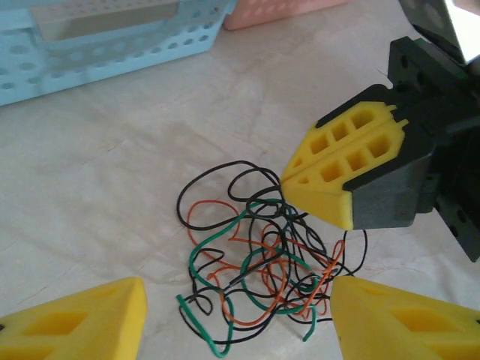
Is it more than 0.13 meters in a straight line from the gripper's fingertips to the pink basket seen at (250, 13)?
Yes.
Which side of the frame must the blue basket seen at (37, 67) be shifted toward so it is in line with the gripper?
Right.
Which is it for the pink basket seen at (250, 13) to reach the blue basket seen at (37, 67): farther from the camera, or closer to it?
Closer.
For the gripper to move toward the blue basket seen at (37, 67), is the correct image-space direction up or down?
Up.
